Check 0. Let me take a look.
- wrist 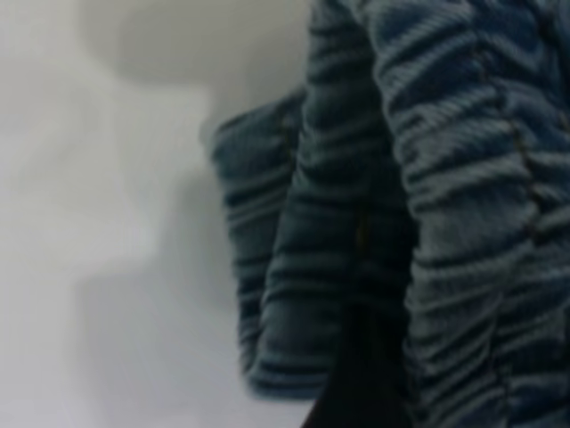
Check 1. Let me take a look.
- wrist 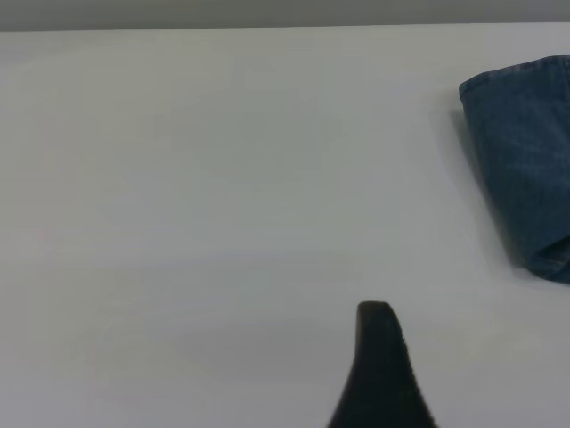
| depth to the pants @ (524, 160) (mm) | 567 |
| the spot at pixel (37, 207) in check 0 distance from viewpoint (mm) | 174 |
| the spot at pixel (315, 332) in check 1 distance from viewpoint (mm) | 464 |
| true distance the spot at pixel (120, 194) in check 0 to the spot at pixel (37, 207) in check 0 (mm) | 26 |
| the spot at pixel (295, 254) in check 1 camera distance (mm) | 506 |
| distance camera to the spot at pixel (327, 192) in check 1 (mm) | 559 |
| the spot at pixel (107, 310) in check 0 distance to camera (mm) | 184 |
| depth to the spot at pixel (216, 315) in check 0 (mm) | 189 |
